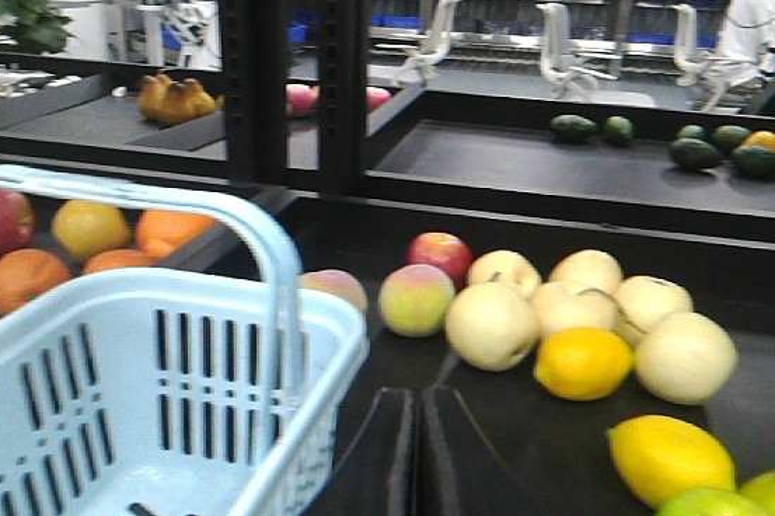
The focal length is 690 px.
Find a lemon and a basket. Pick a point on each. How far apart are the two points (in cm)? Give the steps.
Lemon: at (663, 456), depth ~ 47.2 cm
Basket: at (153, 407), depth ~ 48.2 cm
Offset across the image ~ 35.0 cm
Depth offset = 48.2 - 47.2 = 1.0 cm
Distance = sqrt(offset across the image**2 + depth offset**2) = sqrt(35.0**2 + 1.0**2) = 35.0 cm
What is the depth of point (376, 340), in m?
0.701
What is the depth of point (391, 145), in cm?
133.7
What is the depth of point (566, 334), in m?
0.611
